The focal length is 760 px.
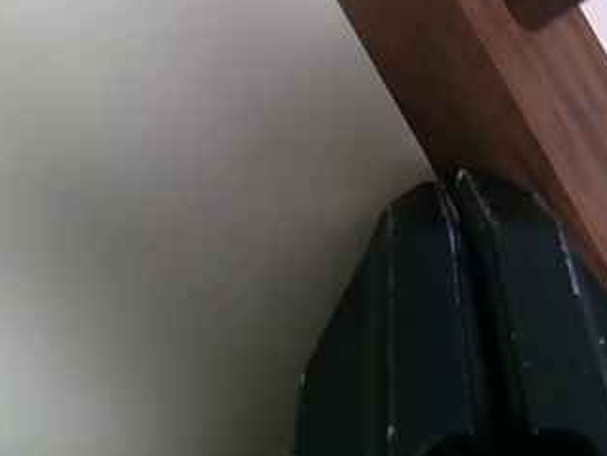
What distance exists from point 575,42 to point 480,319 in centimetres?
4.6

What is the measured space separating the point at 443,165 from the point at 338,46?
22mm

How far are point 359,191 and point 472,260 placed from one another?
27mm

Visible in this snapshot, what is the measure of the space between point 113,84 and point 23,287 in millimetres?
25

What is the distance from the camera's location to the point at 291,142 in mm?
98

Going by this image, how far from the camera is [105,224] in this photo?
0.283ft

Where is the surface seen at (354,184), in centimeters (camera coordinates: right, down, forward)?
(0.7, -0.6, 10.0)

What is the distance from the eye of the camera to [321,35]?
4.06 inches

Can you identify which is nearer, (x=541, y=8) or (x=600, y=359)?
(x=600, y=359)

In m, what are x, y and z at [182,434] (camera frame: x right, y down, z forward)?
(-0.013, 0.022, 0.085)

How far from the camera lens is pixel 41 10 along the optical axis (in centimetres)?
8.9

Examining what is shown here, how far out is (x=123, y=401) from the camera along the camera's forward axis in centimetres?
8.3

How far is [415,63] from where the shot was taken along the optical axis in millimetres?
99

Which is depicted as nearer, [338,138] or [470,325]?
[470,325]

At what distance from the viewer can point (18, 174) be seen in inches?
3.28

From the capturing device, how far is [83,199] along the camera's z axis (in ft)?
0.281

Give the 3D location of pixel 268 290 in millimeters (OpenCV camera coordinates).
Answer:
(-4, 7, 92)

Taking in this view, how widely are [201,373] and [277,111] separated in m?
0.034

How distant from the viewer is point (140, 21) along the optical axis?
9.2 centimetres
